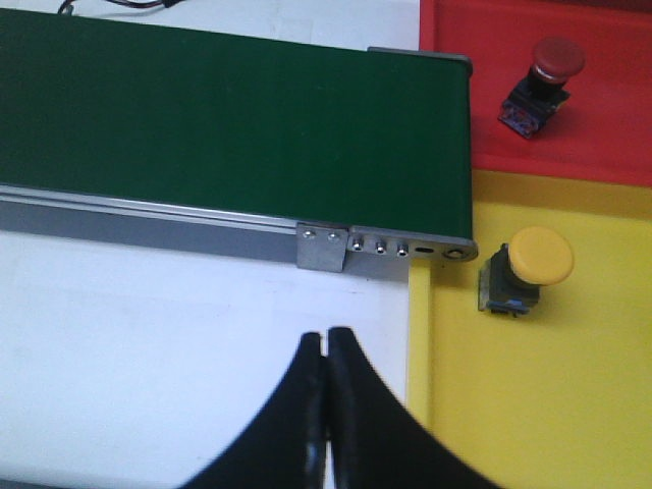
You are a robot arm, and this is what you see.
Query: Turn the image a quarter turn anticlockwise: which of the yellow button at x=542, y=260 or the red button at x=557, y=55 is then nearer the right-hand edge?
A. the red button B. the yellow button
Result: B.
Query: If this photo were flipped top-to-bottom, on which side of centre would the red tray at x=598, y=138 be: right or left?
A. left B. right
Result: B.
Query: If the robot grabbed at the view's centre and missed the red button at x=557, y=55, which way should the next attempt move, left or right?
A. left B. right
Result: B.
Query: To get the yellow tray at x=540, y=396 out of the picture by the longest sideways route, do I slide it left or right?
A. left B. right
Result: A.
